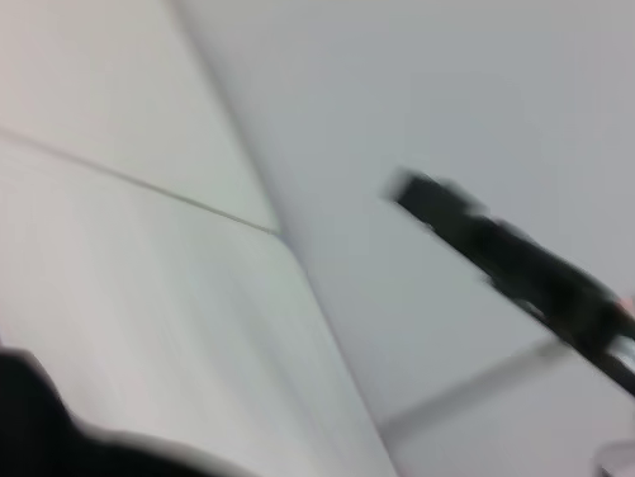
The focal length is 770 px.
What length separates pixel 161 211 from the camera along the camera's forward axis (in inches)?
20.07

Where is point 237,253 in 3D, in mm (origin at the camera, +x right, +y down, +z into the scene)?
(-62, 11, 597)

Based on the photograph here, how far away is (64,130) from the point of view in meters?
0.445

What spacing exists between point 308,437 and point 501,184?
277 mm

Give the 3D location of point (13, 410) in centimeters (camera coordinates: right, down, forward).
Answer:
(-11.2, 6.3, 28.3)

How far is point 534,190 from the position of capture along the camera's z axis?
0.655 meters

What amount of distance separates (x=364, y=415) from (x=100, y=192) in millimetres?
335

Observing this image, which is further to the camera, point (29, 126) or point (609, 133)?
point (609, 133)

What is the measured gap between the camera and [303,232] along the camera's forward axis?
728 mm

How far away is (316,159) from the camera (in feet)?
2.395

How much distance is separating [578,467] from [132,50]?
19.07 inches

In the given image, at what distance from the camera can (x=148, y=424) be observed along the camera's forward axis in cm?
36.7

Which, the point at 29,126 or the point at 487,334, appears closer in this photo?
the point at 29,126

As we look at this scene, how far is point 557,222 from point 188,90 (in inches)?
13.29

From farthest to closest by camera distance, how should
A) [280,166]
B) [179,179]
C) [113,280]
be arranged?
1. [280,166]
2. [179,179]
3. [113,280]

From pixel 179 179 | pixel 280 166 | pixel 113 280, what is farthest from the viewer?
pixel 280 166

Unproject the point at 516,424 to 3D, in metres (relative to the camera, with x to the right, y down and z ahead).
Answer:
(0.164, 0.153, 0.639)

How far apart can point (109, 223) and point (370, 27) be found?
37.9 centimetres

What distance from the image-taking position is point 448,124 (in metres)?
0.687

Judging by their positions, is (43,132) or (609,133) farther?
(609,133)

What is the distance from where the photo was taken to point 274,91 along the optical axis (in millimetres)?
752

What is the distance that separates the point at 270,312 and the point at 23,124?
252mm

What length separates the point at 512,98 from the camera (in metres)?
0.670
